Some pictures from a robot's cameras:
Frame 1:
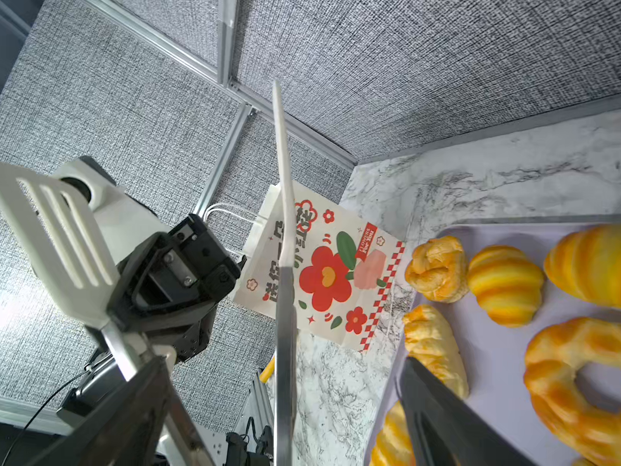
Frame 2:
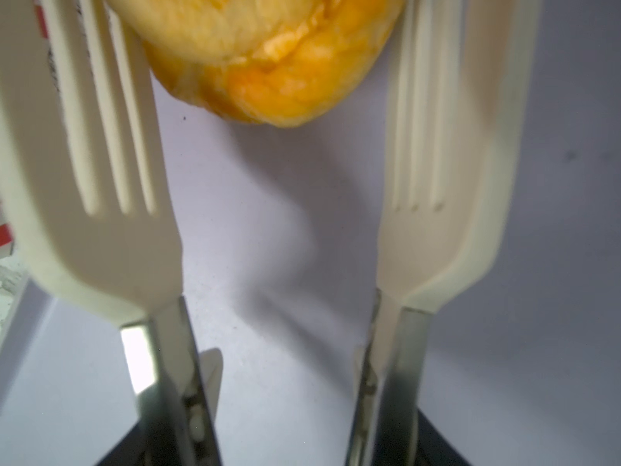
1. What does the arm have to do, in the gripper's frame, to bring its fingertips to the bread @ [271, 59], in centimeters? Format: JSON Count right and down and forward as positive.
{"right_cm": -0.4, "down_cm": -9.3, "forward_cm": 0.2}
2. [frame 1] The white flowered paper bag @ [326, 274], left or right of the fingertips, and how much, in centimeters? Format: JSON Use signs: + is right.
{"right_cm": 6.6}
